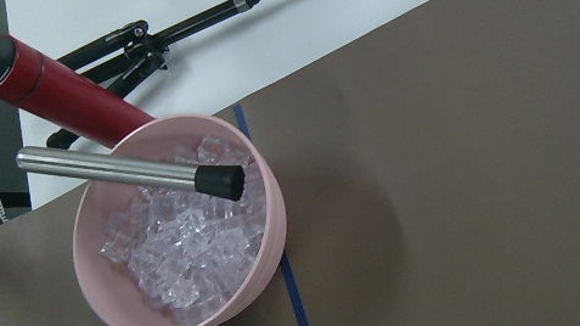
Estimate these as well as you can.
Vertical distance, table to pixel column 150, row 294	6.0cm.
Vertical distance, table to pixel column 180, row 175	10.0cm.
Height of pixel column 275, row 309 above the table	0.0cm.
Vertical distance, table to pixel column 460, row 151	0.0cm.
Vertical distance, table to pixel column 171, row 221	6.7cm.
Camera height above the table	48.1cm.
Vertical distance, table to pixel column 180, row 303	6.0cm.
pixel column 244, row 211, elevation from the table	6.5cm.
